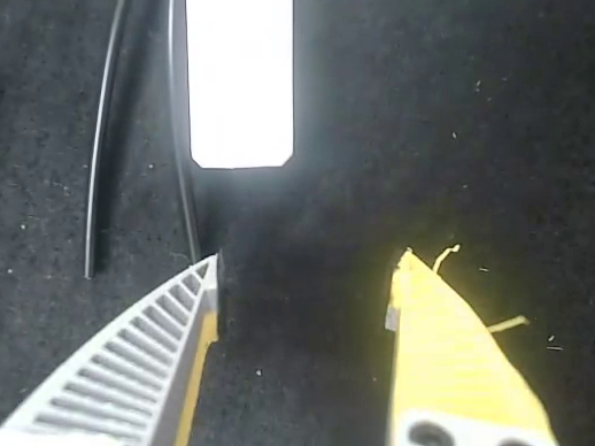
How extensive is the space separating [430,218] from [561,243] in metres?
0.035

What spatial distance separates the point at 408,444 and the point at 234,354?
0.243 ft

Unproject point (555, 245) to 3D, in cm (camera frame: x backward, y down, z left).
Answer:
(-14.3, 0.6, -6.8)

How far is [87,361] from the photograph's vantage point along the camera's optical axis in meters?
0.087

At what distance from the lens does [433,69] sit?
13.4 cm

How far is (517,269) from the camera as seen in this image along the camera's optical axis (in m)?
0.143

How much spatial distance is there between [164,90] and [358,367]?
90mm

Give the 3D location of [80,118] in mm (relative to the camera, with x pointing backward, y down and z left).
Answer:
(-132, -27, 56)

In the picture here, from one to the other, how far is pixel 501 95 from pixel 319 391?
9.2 cm

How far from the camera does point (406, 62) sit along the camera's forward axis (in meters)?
0.133

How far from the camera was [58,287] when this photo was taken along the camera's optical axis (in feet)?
0.456

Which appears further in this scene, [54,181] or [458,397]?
[54,181]

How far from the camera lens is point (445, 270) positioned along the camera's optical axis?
0.142 meters

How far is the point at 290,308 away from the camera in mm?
142

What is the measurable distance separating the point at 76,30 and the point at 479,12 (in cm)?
10.2

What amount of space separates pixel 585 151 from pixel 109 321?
0.134 m

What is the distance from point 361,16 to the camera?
0.131 metres

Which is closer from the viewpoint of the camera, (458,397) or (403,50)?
(458,397)

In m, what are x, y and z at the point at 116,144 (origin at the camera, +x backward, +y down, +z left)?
(-0.133, -0.020, 0.047)

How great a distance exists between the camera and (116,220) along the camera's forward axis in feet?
0.448
